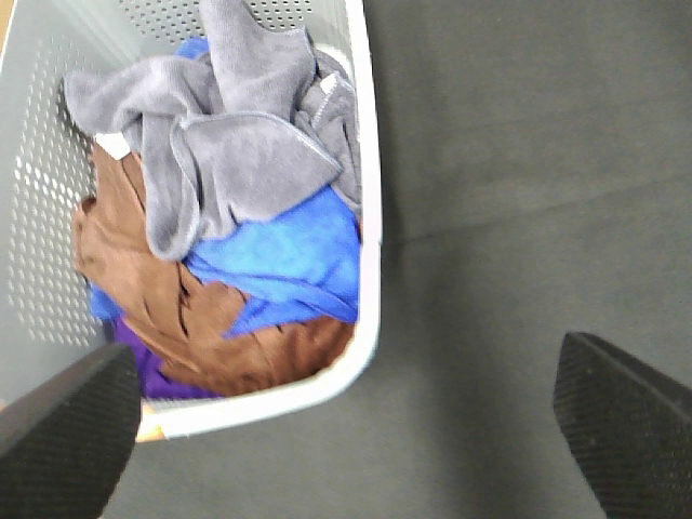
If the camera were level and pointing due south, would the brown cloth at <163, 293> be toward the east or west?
east
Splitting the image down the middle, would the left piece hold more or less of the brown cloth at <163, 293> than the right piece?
more
